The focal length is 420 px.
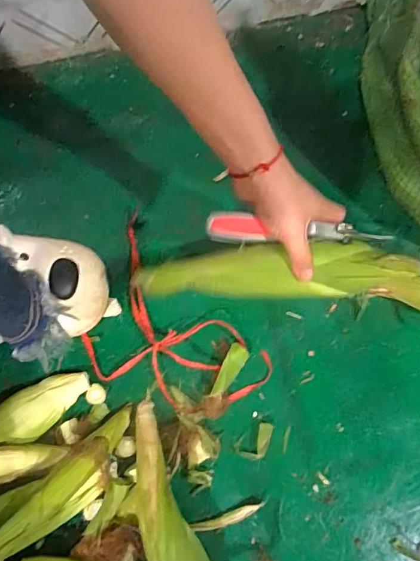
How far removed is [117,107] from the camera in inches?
25.08

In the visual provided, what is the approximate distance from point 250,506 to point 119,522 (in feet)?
0.461

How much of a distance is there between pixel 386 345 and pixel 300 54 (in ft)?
1.531

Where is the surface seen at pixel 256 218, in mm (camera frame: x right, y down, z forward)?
(44, -58, 394)

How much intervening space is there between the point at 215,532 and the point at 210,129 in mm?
411

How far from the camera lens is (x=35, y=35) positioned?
0.594 meters

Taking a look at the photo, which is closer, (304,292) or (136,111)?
(304,292)

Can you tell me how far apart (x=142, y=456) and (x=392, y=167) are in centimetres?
45.2

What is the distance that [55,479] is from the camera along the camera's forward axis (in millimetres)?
399

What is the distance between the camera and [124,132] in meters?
0.633

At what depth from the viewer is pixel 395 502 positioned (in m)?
0.468

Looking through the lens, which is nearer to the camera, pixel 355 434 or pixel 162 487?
pixel 162 487

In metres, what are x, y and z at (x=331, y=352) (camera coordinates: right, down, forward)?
(0.152, 0.090, 0.520)

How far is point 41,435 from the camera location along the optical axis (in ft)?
1.526

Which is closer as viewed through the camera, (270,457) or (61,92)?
(270,457)

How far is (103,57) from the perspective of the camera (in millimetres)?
641

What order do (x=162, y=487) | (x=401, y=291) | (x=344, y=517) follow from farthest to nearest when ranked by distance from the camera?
(x=401, y=291) → (x=344, y=517) → (x=162, y=487)

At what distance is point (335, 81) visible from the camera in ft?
2.141

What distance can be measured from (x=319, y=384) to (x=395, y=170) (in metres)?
0.282

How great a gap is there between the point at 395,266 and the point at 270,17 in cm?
46.8

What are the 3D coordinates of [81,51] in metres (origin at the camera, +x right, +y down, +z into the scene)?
(-0.191, -0.339, 0.637)

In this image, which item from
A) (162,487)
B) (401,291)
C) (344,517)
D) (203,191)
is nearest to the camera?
(162,487)

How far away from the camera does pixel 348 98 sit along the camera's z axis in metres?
0.638
